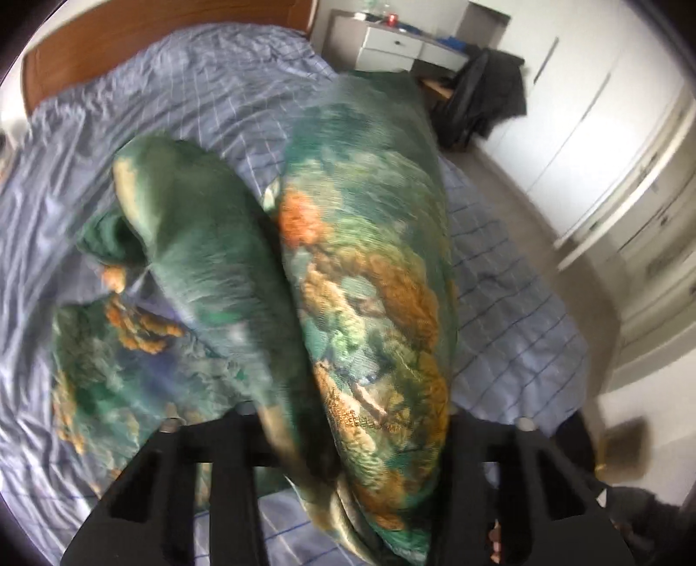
real distance pixel <364, 136> to the bed at <183, 92> (meters):
0.991
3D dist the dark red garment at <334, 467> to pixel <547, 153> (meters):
Dark red garment not visible.
lens-to-pixel <543, 139> distance (meters):
1.312
